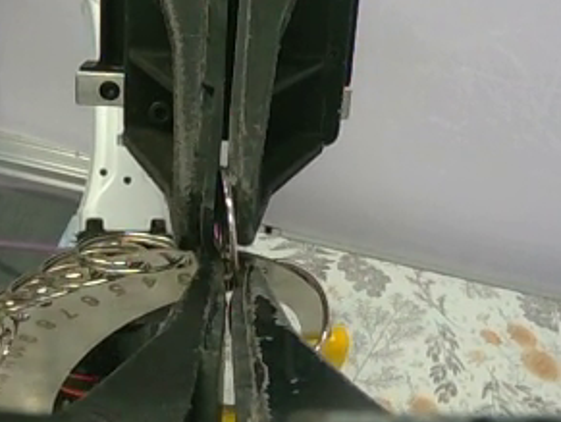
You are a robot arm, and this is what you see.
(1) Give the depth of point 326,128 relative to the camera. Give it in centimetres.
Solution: Approximately 21.1 centimetres
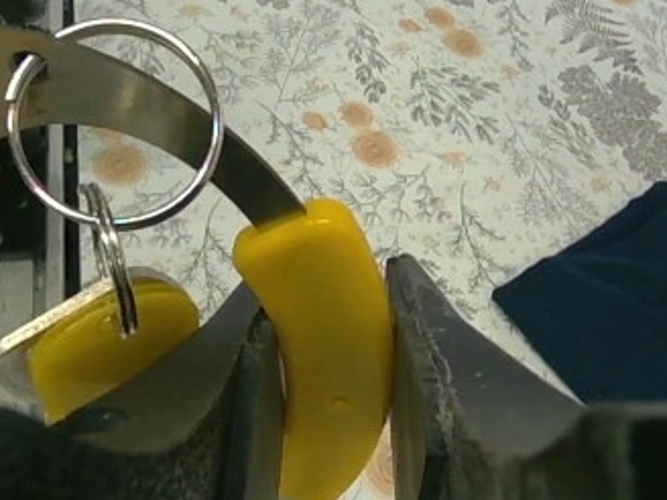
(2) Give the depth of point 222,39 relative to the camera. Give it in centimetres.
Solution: Approximately 68.7 centimetres
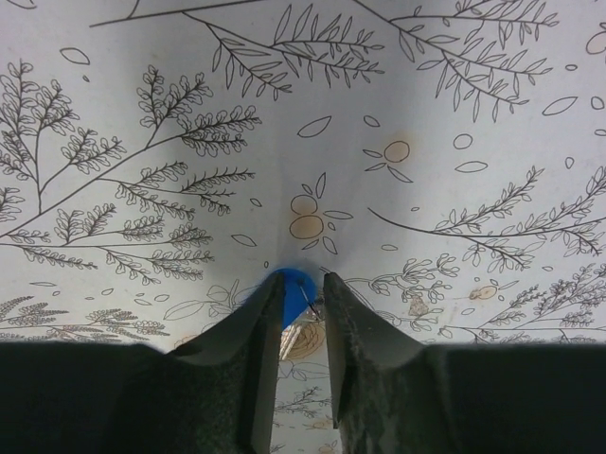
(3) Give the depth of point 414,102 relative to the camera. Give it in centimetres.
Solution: Approximately 11.5 centimetres
